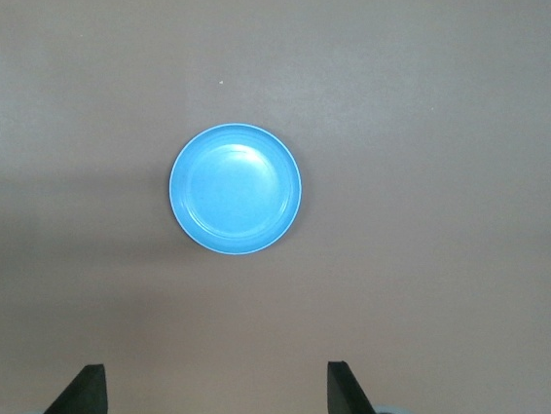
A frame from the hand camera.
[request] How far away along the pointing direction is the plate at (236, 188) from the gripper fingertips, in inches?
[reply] 16.7 inches
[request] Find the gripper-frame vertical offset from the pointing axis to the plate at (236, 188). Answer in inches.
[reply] 3.0 inches up
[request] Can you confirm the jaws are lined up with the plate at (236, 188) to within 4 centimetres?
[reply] no
